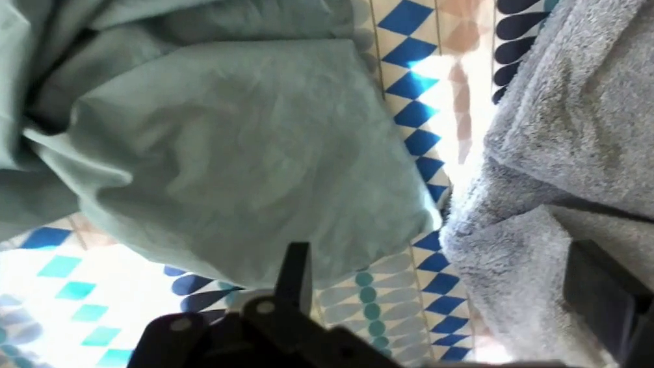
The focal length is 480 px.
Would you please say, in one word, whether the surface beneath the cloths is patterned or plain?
Patterned
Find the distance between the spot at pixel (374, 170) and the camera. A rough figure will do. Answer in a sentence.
I'd say 15 in.
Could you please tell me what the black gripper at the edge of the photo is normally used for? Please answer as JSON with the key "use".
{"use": "grasping and holding objects"}
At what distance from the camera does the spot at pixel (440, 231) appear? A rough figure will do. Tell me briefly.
16 in.
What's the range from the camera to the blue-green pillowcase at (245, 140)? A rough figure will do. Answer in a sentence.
It's roughly 14 in from the lens.
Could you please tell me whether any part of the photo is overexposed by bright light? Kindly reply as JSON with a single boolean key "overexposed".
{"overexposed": true}
